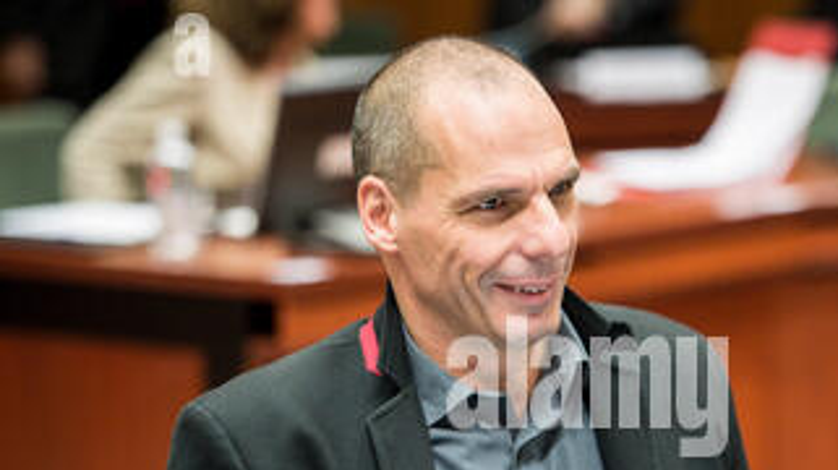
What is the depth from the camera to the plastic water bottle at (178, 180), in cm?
830.5
